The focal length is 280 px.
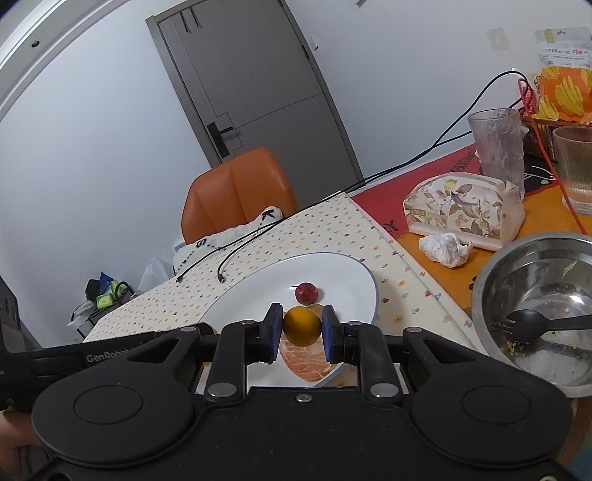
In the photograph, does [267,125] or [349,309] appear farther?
[267,125]

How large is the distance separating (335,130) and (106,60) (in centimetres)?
171.1

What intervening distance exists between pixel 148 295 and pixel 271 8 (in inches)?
72.65

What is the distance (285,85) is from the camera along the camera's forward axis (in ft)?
5.089

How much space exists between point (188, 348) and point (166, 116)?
72.18 inches

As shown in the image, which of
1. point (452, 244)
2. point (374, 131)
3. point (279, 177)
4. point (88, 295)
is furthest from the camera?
point (88, 295)

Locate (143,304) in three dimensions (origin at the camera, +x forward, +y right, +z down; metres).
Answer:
(0.533, -0.359, 0.134)

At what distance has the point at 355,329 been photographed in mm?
97

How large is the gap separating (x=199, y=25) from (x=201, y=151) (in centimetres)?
88.5

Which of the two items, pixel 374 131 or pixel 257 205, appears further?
pixel 374 131

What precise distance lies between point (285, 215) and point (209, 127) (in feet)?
3.529

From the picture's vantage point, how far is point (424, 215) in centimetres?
31.6

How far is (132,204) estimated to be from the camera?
1.607 meters

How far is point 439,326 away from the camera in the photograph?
205 millimetres

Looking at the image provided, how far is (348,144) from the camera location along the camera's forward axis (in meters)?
1.750

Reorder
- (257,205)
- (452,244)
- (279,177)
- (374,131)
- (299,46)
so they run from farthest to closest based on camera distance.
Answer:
(299,46) → (374,131) → (257,205) → (279,177) → (452,244)

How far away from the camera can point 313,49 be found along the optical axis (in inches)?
55.96

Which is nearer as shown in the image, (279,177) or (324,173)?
(279,177)

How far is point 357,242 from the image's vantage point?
38.9cm

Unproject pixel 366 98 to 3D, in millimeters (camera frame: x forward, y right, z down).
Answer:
(1209, 306, -721)

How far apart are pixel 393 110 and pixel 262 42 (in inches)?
40.58

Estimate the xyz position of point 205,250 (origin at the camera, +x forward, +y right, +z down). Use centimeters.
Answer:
(90.8, -34.1, 2.2)

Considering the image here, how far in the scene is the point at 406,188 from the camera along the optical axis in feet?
1.618
